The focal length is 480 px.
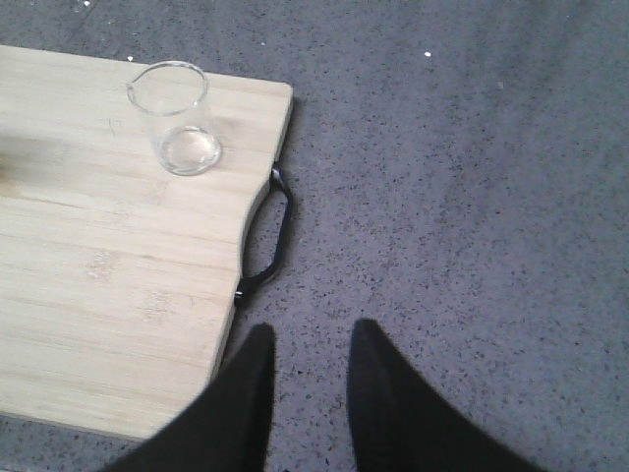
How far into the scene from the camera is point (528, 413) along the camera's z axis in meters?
0.267

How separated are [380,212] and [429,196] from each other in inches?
1.60

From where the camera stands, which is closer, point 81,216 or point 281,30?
point 81,216

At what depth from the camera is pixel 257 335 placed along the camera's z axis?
0.105 meters

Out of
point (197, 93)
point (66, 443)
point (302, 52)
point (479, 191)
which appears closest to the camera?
point (66, 443)

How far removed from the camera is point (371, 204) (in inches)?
13.59

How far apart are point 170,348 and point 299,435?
0.083 meters

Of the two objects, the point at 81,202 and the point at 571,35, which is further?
the point at 571,35

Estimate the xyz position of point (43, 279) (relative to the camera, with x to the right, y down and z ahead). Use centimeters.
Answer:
(-16.1, 3.2, 28.5)

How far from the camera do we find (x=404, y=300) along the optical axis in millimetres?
303

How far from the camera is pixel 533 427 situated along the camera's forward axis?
263mm

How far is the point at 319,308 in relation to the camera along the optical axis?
0.975ft

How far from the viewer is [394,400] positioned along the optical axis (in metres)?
0.080

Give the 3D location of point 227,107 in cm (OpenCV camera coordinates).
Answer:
(-7.0, -9.1, 37.1)

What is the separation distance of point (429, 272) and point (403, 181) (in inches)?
3.06

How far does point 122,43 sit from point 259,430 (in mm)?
441

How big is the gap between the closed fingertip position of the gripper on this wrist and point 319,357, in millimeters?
169

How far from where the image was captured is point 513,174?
366 millimetres

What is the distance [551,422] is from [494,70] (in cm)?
30.2

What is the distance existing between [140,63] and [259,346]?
39.5cm

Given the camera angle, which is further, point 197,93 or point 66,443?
point 197,93

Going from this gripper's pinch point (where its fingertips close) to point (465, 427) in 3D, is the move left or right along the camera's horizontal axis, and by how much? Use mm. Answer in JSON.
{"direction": "right", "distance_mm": 21}

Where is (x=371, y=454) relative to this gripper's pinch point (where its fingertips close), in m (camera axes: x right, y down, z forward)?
(0.009, 0.010, -0.029)

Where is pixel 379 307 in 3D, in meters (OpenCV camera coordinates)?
(0.038, 0.051, 0.300)

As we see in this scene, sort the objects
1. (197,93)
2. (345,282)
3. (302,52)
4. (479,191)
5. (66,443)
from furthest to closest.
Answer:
(302,52), (479,191), (197,93), (345,282), (66,443)

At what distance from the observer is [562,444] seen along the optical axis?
0.258 meters

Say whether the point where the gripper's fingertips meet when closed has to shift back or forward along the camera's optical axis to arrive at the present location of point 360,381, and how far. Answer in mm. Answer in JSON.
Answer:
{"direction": "back", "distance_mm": 18}
